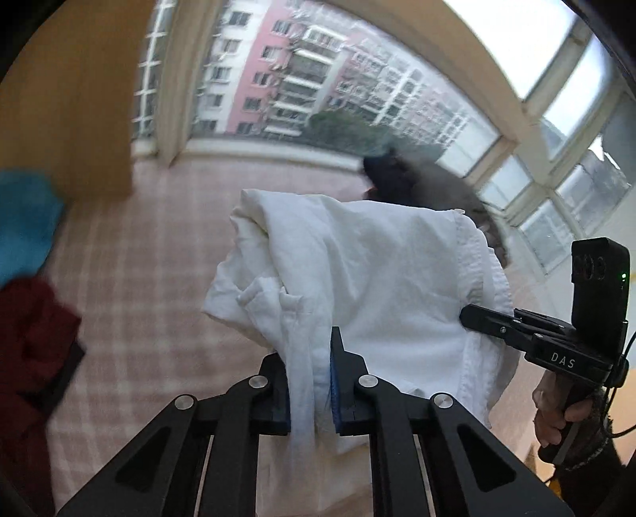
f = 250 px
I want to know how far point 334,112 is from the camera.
432 mm
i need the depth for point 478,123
522 mm
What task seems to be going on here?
Handling or folding laundry
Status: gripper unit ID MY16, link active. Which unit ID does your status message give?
The status message gives the unit ID MY16.
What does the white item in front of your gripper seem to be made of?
It seems to be made of soft woven fabric.
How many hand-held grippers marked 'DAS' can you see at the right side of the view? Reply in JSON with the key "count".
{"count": 1}
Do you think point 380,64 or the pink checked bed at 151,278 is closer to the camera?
the pink checked bed at 151,278
